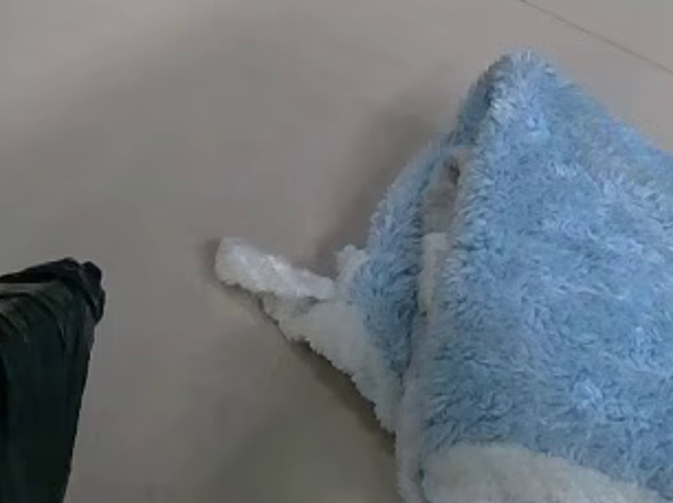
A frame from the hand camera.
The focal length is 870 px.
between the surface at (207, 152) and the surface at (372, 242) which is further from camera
surface at (207, 152)
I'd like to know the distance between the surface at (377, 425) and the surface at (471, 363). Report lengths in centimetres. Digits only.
2.5
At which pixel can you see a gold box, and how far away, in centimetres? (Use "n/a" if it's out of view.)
n/a
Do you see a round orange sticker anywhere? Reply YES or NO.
NO
